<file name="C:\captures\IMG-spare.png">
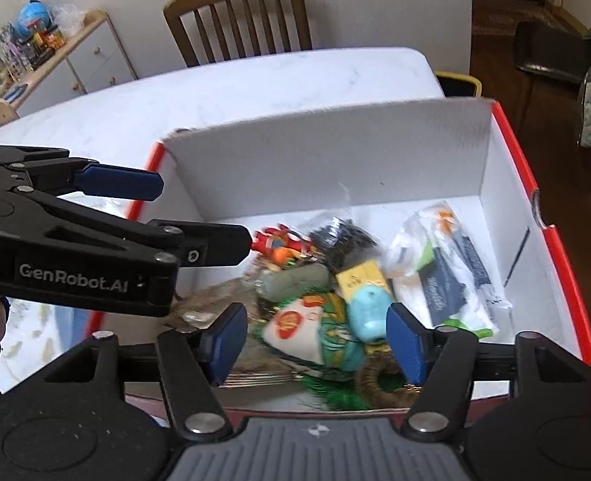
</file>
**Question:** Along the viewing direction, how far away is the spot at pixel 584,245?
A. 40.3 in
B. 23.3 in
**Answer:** A.

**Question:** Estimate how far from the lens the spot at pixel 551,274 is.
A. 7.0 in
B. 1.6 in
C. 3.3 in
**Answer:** A.

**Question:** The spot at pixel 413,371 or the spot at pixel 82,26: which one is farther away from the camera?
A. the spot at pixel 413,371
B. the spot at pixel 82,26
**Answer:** B.

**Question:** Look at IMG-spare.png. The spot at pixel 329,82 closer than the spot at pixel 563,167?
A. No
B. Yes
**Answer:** B.

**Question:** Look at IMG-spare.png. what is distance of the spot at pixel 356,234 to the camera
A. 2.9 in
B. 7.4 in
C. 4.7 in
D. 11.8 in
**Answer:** D.

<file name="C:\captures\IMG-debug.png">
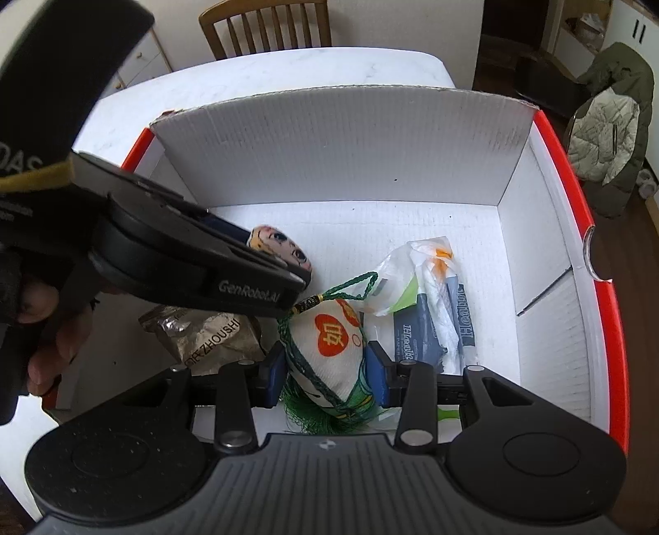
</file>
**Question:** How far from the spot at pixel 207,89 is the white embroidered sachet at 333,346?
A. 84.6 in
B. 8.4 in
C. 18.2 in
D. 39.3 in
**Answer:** C.

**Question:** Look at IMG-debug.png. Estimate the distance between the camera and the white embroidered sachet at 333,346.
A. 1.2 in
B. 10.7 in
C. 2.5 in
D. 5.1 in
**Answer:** D.

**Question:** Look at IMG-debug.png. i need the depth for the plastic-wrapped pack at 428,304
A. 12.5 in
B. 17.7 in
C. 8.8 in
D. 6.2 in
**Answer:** D.

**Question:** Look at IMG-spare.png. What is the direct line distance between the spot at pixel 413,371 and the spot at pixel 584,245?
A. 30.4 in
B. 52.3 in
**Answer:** B.

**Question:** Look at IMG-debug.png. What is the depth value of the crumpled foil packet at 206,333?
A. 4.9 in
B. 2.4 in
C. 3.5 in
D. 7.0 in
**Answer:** D.

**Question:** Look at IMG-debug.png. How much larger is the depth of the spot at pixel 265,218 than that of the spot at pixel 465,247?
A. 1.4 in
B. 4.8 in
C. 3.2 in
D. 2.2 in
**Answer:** A.

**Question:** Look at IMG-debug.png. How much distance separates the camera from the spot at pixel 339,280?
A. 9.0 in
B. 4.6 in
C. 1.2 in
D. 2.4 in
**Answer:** A.

